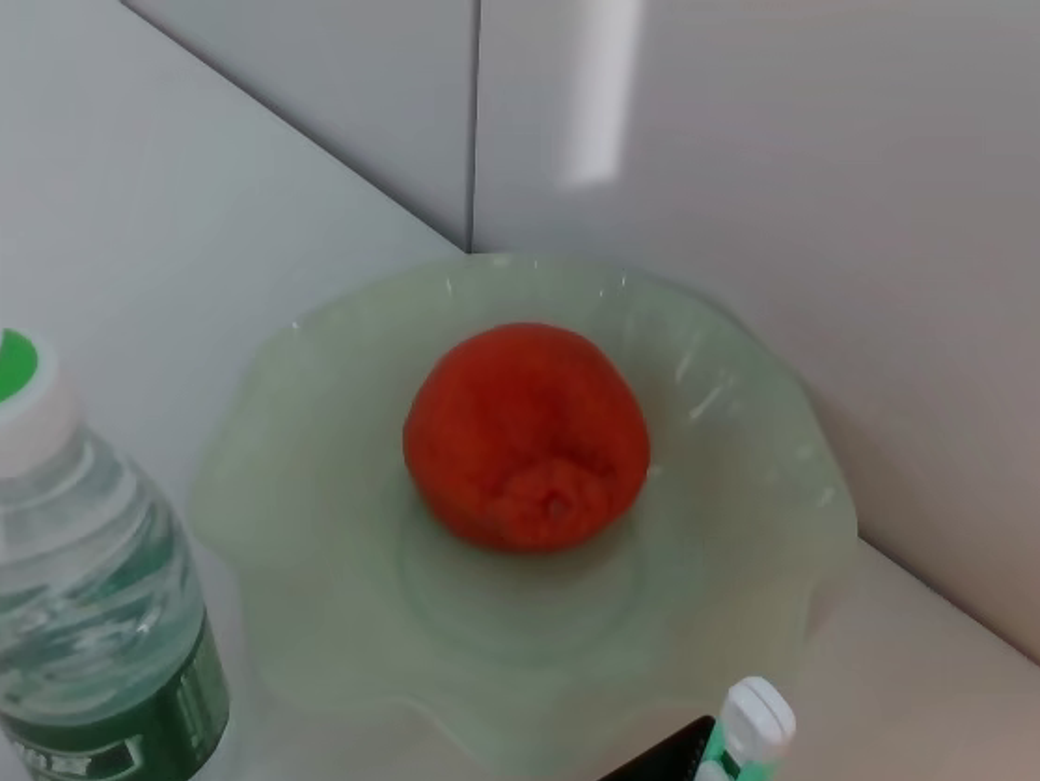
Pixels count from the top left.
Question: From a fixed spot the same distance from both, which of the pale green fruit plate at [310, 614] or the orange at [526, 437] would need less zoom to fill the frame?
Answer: the pale green fruit plate

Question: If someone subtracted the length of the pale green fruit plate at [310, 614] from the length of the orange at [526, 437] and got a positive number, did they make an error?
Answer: yes

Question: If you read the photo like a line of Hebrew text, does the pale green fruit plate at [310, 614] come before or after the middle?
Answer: after

